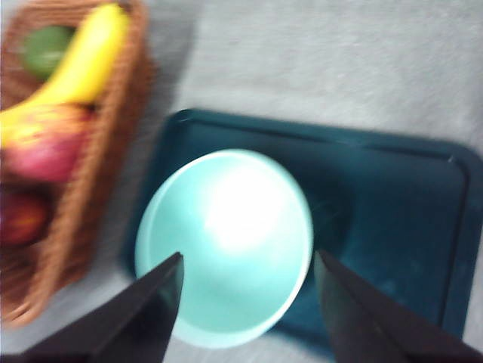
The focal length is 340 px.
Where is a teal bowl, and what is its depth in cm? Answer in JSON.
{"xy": [232, 209], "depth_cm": 28.0}
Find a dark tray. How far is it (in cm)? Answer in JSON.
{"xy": [396, 200], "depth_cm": 24.2}
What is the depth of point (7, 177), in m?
0.353
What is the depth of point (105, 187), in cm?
32.3
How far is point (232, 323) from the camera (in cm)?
22.3
